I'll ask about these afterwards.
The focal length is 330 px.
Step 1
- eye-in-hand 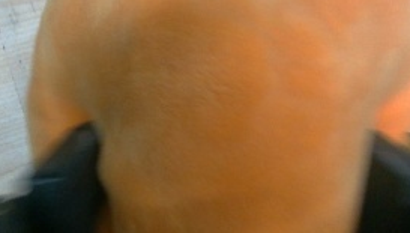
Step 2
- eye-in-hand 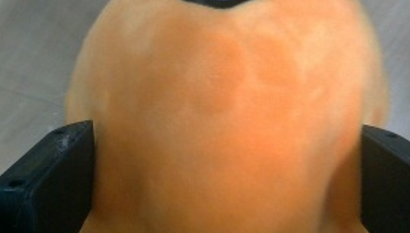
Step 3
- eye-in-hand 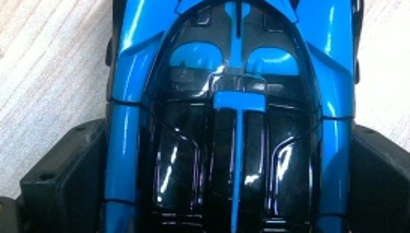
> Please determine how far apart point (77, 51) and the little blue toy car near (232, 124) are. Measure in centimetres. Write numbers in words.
Seven centimetres
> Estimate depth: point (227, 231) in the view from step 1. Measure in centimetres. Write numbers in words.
Eight centimetres
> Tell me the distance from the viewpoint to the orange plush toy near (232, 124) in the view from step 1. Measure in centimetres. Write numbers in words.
Eight centimetres
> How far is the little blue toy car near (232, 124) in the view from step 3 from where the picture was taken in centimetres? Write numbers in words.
Seven centimetres
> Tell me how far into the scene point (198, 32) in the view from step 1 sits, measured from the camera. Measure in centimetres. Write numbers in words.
Nine centimetres
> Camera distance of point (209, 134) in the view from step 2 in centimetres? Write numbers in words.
Eight centimetres
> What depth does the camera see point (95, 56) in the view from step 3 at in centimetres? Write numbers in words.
Eleven centimetres
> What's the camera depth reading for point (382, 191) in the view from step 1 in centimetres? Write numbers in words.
Seven centimetres
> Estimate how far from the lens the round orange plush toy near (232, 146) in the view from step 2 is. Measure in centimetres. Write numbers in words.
Eight centimetres
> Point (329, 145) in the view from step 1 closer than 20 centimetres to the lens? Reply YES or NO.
YES
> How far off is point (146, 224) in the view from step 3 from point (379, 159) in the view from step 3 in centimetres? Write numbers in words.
Five centimetres
